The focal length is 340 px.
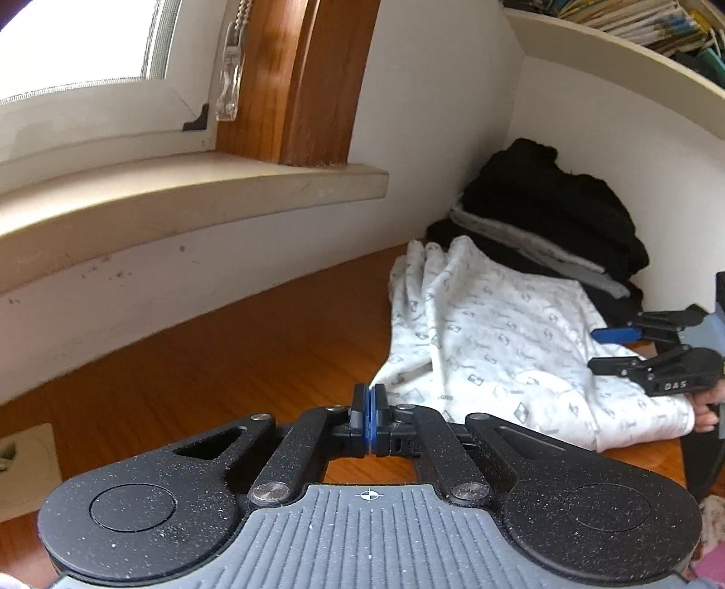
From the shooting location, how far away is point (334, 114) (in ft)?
0.834

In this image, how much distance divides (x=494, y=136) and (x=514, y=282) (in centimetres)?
47.1

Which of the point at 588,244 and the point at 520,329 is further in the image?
the point at 588,244

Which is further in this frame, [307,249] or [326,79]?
[307,249]

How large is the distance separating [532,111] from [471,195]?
35.3 cm

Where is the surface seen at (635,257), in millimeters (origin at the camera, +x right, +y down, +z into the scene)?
(428, -80, 416)

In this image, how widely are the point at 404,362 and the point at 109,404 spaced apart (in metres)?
0.187

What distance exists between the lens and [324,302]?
0.304 meters

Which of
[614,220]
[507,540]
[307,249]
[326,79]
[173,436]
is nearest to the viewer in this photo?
[507,540]

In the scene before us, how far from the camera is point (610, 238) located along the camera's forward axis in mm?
436

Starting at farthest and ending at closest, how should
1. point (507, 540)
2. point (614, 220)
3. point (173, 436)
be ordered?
point (614, 220) → point (173, 436) → point (507, 540)

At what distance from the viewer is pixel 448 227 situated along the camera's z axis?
54.7 cm

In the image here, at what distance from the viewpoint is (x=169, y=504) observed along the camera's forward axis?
0.171 feet

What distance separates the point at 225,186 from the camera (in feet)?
0.588

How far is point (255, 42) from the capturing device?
21.6 cm

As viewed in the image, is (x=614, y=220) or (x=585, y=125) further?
(x=585, y=125)

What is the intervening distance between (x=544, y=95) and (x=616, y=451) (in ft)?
2.547

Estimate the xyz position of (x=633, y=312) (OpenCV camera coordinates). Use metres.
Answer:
(0.405, 0.009, 0.402)

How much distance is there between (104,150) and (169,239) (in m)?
0.120

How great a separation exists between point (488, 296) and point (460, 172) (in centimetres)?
34.7

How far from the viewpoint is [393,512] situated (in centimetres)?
5.7

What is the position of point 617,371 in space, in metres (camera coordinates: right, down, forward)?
(0.222, 0.058, 0.239)

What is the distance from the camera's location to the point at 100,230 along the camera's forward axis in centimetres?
12.5
